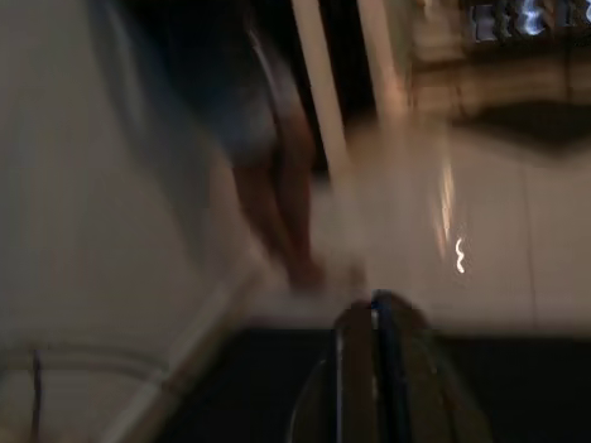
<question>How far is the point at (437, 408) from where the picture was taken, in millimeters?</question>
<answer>76 millimeters</answer>
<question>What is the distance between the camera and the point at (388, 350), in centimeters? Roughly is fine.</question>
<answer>9 centimeters</answer>
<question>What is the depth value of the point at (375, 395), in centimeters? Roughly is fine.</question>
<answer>8 centimeters</answer>
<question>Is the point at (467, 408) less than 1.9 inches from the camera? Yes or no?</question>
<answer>No</answer>
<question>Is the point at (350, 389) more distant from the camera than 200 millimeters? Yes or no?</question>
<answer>No</answer>
